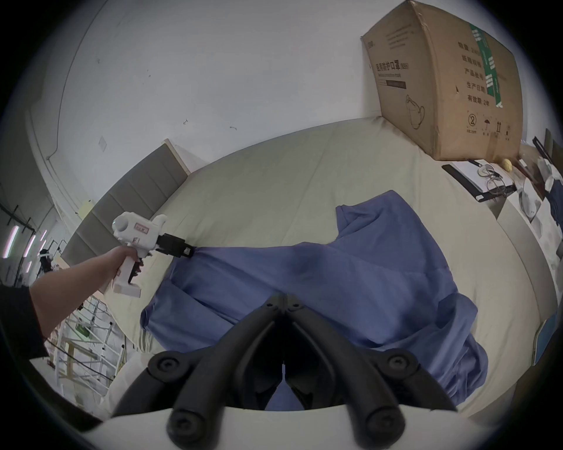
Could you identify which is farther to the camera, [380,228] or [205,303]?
[205,303]

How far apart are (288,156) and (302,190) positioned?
0.28 m

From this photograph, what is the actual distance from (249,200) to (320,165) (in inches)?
9.80

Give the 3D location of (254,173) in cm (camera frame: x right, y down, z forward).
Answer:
(-10.7, -20.4, 63.5)

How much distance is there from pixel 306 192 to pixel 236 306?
12.15 inches

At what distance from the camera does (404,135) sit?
1.564 ft

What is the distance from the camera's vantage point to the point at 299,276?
25.3 centimetres

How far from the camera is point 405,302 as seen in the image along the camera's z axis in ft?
0.53

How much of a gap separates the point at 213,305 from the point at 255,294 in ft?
0.29

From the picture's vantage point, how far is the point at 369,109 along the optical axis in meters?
0.72

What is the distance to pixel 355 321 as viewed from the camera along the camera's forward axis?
0.17 meters

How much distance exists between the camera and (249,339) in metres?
0.06

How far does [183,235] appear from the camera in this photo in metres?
0.52

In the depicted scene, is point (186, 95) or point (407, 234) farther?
point (186, 95)

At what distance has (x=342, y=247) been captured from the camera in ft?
0.85

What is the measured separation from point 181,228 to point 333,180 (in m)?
0.55

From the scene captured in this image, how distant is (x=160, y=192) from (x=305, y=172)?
1.07 metres

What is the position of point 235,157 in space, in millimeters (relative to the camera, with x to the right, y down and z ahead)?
(-288, -423, 959)

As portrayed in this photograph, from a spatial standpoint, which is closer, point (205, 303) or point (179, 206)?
point (205, 303)

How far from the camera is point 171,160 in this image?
1.09 meters

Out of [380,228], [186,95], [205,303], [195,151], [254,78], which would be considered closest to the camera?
[380,228]

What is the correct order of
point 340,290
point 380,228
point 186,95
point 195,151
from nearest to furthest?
point 340,290 < point 380,228 < point 186,95 < point 195,151

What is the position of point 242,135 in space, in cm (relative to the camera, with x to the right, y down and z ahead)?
(-25.9, -60.1, 99.8)
